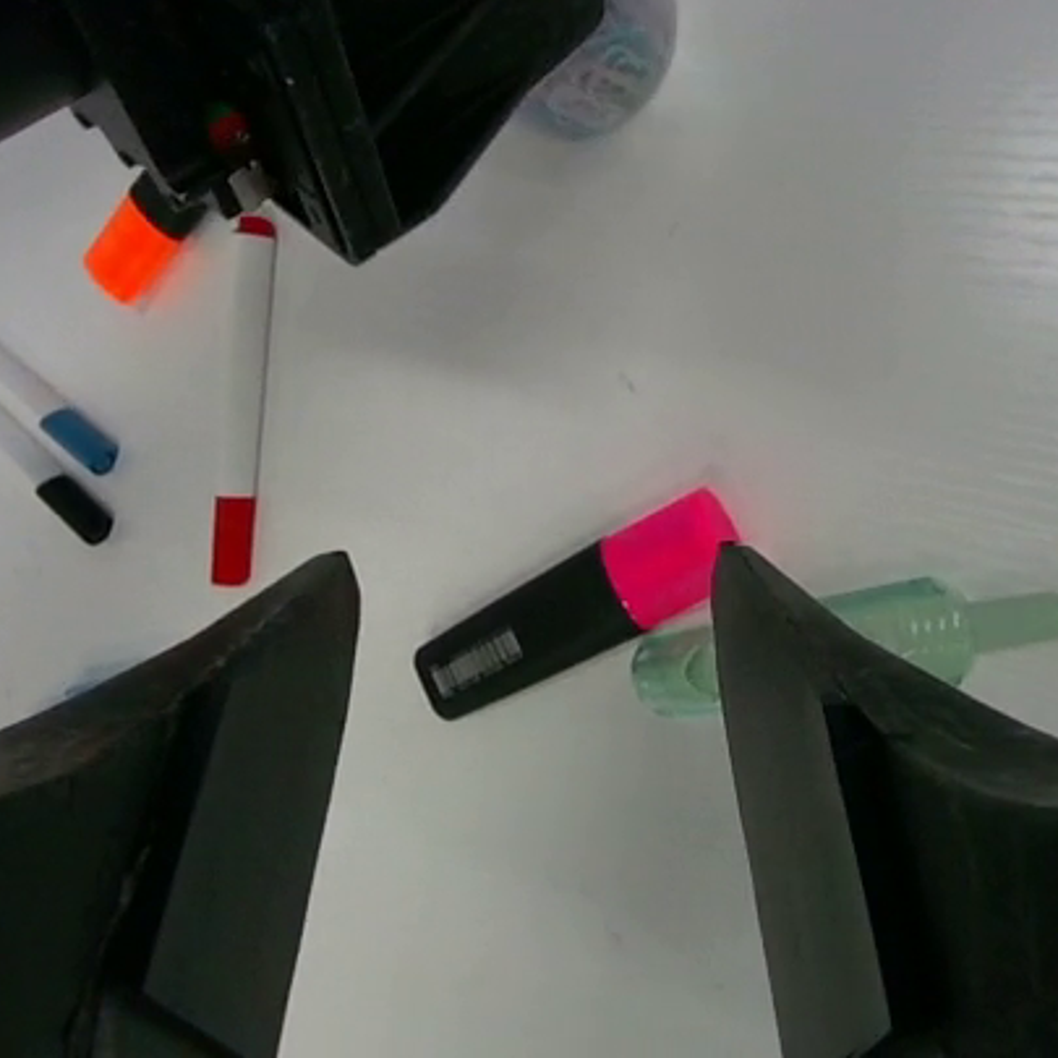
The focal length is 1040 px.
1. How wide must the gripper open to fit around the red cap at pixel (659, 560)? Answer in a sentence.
In reality, the red cap at pixel (659, 560) is 3.3 cm wide.
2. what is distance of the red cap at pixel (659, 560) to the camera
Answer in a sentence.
In camera coordinates, the red cap at pixel (659, 560) has a depth of 26.1 cm.
